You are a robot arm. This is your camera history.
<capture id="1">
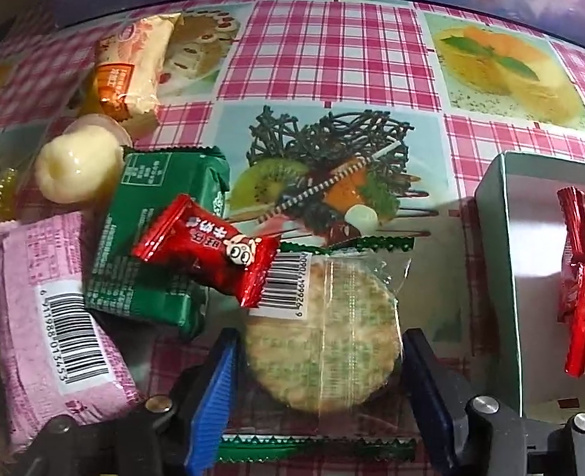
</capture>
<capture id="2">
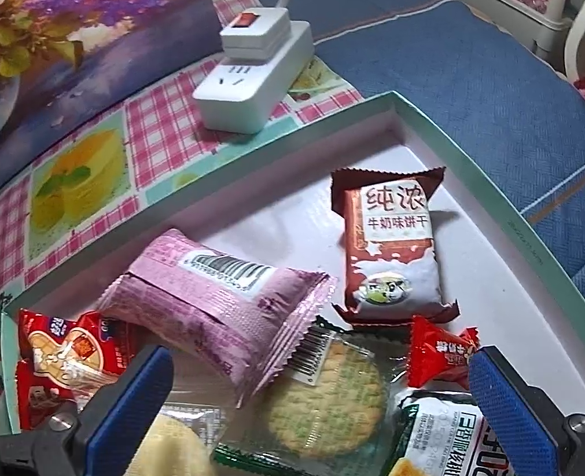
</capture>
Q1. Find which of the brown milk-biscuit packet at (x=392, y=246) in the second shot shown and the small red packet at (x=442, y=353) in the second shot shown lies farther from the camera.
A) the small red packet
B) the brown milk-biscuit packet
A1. B) the brown milk-biscuit packet

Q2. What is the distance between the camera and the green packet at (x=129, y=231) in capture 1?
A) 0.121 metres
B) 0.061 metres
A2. A) 0.121 metres

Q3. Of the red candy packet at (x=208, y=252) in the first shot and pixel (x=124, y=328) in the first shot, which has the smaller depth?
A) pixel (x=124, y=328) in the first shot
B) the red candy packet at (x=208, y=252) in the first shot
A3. B) the red candy packet at (x=208, y=252) in the first shot

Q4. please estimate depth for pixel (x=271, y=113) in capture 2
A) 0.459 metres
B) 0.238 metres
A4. B) 0.238 metres

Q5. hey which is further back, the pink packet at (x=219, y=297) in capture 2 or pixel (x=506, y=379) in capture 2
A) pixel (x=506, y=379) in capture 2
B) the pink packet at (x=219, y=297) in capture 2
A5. B) the pink packet at (x=219, y=297) in capture 2

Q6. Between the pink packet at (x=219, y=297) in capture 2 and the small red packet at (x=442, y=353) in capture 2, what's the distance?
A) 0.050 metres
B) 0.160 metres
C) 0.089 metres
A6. C) 0.089 metres

